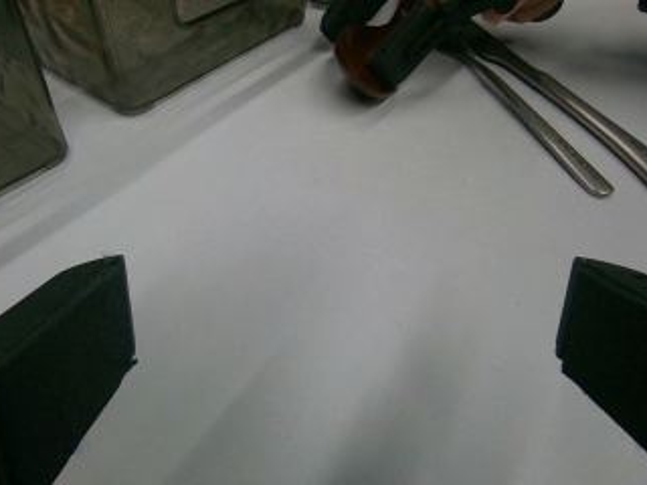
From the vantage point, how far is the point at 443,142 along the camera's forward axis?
0.737 feet

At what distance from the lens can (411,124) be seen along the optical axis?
0.23 metres

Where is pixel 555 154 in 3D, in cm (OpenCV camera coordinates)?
(11.8, -4.5, 22.7)

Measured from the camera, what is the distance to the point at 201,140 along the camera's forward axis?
7.93 inches

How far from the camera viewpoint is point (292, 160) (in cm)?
20.1

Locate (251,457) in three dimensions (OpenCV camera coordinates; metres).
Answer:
(-0.020, 0.060, 0.120)

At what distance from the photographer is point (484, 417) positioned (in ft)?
0.45

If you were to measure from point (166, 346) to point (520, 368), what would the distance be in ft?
0.38

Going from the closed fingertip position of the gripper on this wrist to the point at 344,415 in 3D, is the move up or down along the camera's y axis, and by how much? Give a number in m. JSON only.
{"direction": "down", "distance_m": 0.044}

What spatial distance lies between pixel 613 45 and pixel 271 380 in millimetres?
350

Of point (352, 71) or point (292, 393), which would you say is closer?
point (292, 393)

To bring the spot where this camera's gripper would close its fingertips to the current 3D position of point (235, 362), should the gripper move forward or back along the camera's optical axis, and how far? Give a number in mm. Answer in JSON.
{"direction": "forward", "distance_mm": 23}

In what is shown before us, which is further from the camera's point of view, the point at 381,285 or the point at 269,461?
the point at 381,285

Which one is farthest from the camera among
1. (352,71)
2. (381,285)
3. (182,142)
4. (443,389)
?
(352,71)

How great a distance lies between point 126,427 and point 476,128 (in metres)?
0.21

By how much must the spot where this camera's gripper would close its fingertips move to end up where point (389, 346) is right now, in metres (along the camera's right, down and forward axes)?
(0.017, 0.027, 0.034)

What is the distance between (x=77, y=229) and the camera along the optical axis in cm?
16.1

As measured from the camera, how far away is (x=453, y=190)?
0.20 metres

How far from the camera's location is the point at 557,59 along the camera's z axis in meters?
0.30

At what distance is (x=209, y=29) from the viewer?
0.22 meters

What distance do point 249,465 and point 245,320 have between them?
0.148 feet

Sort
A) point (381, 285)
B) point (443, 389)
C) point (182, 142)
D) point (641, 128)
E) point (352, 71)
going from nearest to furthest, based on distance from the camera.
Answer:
point (443, 389), point (381, 285), point (182, 142), point (352, 71), point (641, 128)

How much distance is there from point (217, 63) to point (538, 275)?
7.48 inches

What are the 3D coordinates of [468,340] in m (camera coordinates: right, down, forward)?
(0.050, 0.034, 0.154)

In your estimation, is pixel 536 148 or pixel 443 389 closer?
pixel 443 389

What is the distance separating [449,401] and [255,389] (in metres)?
0.06

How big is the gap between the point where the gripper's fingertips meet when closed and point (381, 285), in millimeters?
53
